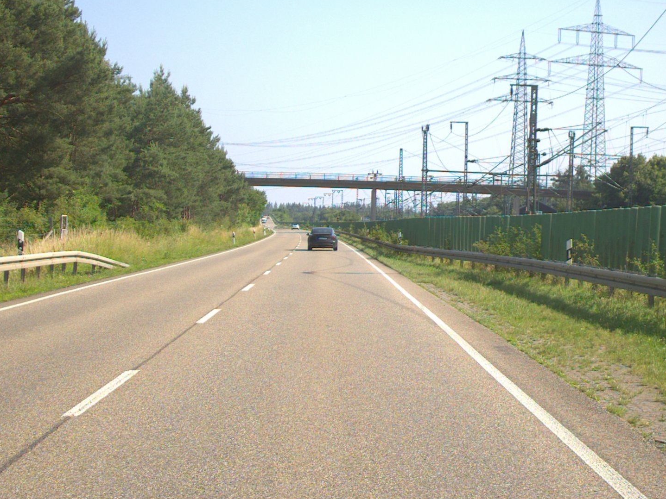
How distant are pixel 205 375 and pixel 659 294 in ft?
49.5

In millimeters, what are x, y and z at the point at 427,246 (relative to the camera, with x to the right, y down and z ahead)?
(3877, -148, 65485)

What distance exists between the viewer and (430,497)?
8882 millimetres

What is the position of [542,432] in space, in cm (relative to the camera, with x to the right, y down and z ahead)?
(155, 135, 1172)

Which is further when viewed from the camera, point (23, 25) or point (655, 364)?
point (23, 25)

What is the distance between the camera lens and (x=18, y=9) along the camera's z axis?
68.5m

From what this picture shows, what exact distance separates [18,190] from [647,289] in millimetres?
46016

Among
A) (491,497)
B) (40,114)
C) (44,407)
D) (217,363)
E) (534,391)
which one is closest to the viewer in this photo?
(491,497)

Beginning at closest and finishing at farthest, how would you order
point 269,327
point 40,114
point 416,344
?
point 416,344, point 269,327, point 40,114

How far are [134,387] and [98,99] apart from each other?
190 feet

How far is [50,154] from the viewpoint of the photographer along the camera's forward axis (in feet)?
248

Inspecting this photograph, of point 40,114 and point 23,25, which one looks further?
point 40,114

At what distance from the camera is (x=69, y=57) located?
71878 millimetres

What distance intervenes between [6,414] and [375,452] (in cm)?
347

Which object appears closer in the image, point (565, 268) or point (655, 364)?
point (655, 364)

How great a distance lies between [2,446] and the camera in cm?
1077

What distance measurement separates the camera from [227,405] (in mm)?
13329

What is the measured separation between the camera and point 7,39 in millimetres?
68060

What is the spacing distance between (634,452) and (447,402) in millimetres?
3120

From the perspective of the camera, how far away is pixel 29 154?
249 feet

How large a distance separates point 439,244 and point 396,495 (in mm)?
55049

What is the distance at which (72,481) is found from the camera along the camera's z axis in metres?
9.34

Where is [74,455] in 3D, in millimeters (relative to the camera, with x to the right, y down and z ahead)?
(-1689, 1338, 10399)
